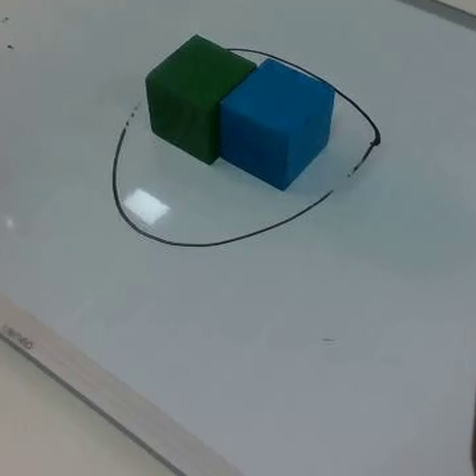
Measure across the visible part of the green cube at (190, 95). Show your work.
Real size ≈ 6.7 cm
Edges: (171, 142), (212, 43)
Size in pixels = √((212 − 171)² + (142 − 43)²) = 107 px
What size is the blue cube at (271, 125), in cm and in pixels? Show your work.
Real size ≈ 6.8 cm
Edges: (247, 172), (300, 72)
Size in pixels = √((300 − 247)² + (172 − 72)²) = 113 px
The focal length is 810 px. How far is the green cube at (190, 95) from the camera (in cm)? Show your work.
Depth = focal length × real size / size in pixels = 810 × 6.7 / 107 = 50.7 cm
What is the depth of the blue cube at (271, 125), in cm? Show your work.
Depth = focal length × real size / size in pixels = 810 × 6.8 / 113 = 48.7 cm
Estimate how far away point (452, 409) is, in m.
0.400
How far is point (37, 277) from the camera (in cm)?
45.2
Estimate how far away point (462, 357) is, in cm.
41.8
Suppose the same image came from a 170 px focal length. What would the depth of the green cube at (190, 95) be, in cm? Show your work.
Depth = focal length × real size / size in pixels = 170 × 6.7 / 107 = 10.6 cm
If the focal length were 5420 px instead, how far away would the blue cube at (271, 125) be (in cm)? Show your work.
Depth = focal length × real size / size in pixels = 5420 × 6.8 / 113 = 326.2 cm
